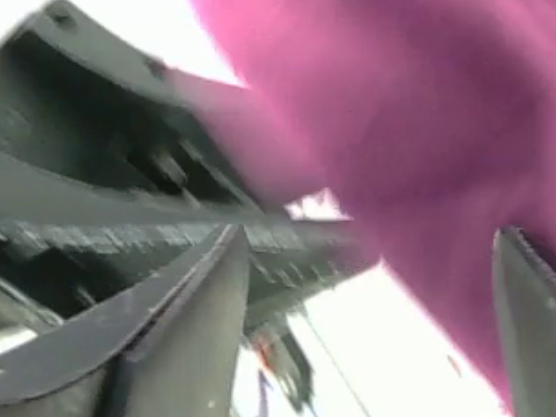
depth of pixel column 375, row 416 Approximately 45.8 centimeters.
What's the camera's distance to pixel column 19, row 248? About 18.9 centimeters from the camera.
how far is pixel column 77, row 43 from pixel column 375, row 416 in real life Estimated: 32.2 centimeters.
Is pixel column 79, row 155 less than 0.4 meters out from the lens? Yes
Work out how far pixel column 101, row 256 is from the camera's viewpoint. Estimated at 19.0 centimeters.
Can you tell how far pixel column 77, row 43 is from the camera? 21.9 centimeters from the camera.
